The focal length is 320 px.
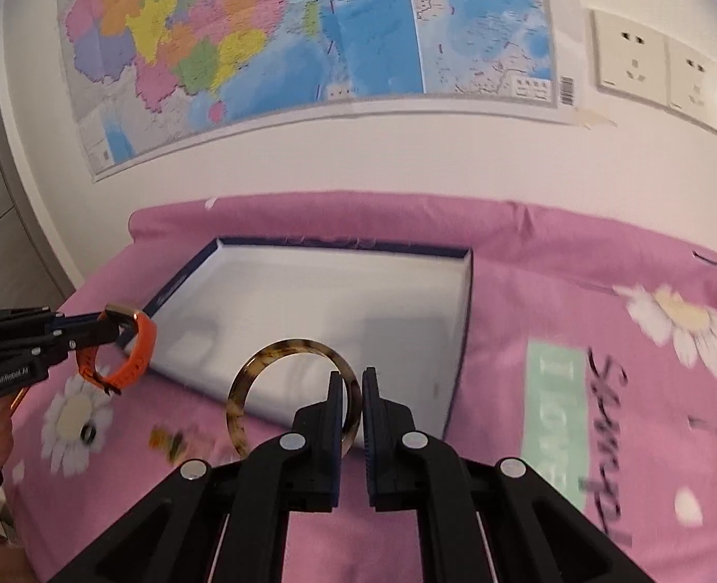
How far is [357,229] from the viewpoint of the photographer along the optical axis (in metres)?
0.377

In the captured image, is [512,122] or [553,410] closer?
[553,410]

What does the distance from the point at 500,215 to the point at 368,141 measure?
165 mm

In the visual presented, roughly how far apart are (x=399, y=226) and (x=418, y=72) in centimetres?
17.5

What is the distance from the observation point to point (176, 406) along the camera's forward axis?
216 millimetres

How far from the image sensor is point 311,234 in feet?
1.320

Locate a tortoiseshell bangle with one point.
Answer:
(265, 358)

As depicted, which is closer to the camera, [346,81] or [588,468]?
[588,468]

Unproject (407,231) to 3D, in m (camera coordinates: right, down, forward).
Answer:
(0.056, -0.068, 0.353)

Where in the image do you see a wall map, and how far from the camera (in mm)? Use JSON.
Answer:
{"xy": [296, 32], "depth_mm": 260}

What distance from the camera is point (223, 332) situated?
0.901 ft

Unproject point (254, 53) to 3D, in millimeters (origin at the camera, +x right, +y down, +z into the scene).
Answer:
(-122, -289, 288)

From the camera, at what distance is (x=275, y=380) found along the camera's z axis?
0.742 ft

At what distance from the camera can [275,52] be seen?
283 millimetres

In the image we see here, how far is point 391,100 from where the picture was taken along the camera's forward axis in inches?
11.35

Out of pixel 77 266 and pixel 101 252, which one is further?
pixel 77 266

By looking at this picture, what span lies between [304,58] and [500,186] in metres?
0.258

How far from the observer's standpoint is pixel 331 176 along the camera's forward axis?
1.226 ft

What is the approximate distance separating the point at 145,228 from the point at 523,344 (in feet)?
2.151
